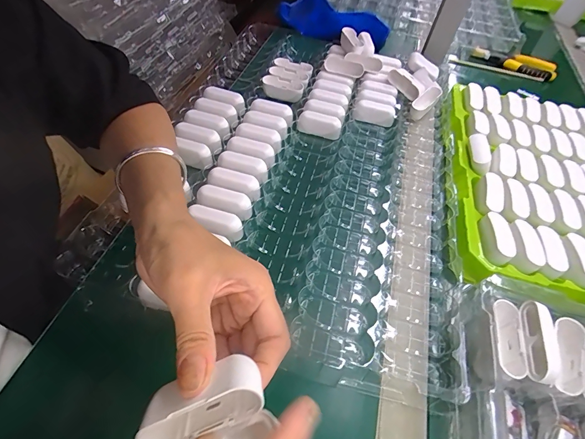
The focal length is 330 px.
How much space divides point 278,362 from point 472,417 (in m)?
0.19

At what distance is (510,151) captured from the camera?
47.3 centimetres

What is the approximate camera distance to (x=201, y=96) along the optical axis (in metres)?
0.49

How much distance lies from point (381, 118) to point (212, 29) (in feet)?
2.94

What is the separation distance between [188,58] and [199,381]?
1092mm

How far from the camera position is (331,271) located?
1.178ft

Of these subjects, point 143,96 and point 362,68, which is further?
point 362,68

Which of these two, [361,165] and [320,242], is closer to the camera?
[320,242]

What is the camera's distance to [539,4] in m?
0.88

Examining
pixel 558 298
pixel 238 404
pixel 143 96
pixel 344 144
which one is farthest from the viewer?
pixel 344 144

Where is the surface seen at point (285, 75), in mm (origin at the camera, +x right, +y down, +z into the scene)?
(-12, -233, 540)

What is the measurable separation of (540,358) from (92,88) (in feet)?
1.39

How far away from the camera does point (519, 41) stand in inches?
27.21

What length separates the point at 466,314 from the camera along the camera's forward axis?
317 millimetres

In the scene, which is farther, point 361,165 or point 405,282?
point 361,165

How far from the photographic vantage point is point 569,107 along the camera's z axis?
54.8 cm

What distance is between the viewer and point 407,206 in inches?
16.76

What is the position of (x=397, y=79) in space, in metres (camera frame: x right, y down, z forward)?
(0.172, -0.229, 0.543)

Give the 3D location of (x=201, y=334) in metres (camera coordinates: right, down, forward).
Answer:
(-0.050, 0.063, 0.182)

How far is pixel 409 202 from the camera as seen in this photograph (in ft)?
1.41

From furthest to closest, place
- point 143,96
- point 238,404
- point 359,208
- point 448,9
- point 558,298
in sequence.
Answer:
point 448,9 > point 359,208 > point 143,96 > point 558,298 > point 238,404

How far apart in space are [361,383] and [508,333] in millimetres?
136

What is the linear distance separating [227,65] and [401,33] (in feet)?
1.39
